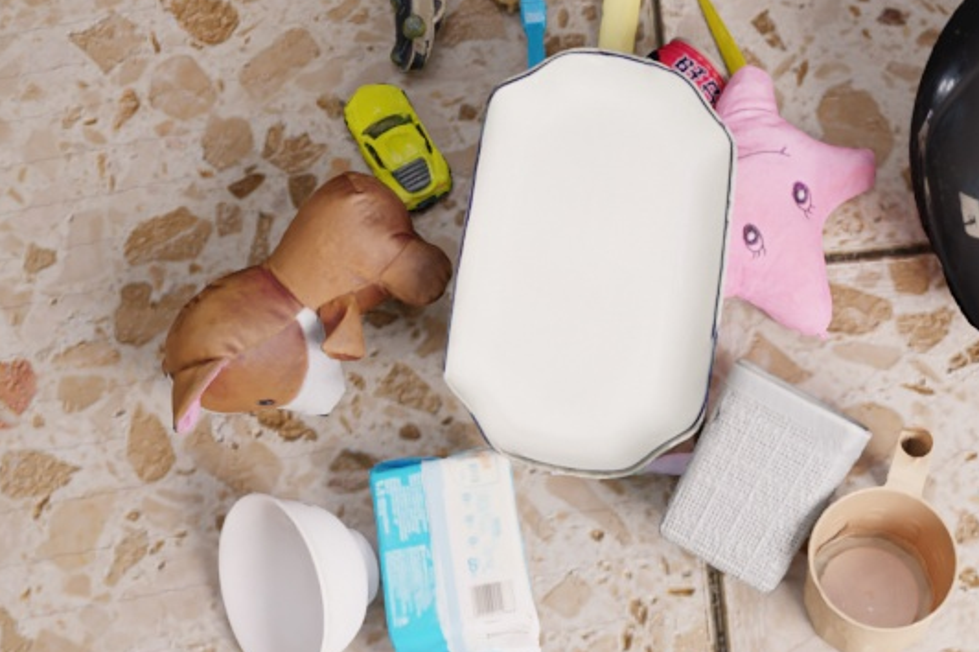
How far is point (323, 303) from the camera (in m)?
1.020
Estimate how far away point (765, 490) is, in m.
0.972
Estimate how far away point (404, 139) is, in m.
1.153
